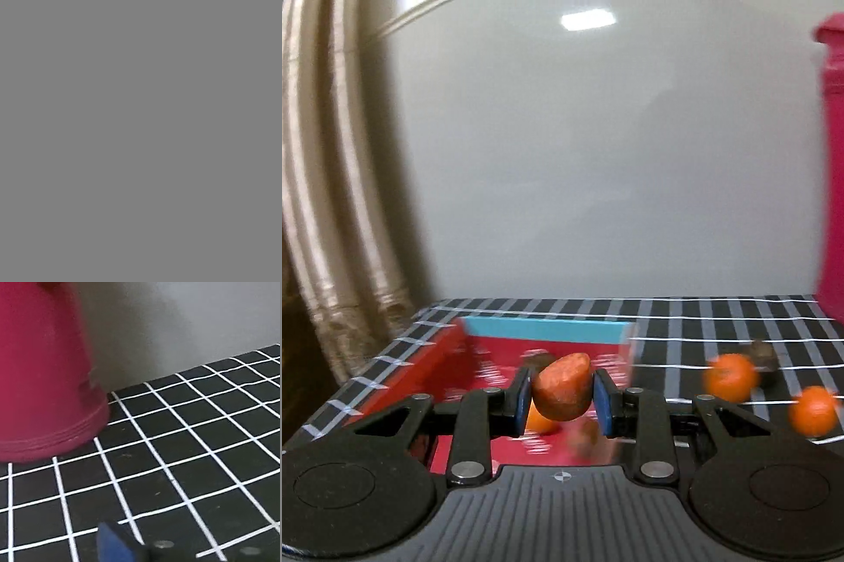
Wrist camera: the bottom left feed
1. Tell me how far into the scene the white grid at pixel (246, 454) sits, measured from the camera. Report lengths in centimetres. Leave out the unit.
29
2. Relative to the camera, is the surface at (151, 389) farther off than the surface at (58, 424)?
yes
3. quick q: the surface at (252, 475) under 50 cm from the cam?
yes
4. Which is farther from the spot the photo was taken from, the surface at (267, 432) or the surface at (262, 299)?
surface at (262, 299)
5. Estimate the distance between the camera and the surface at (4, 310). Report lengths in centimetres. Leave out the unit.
28
